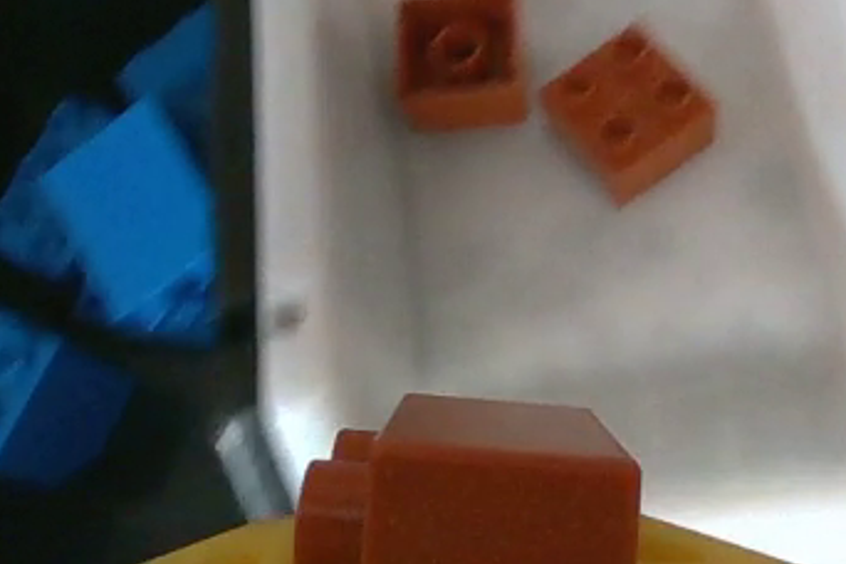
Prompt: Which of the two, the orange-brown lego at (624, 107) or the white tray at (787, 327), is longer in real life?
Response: white tray

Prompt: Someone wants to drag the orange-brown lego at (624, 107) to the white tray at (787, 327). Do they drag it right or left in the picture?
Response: right

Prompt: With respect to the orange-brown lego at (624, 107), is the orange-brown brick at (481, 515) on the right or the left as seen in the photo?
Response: left

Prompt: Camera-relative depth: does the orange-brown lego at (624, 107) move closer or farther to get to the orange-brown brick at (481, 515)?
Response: closer

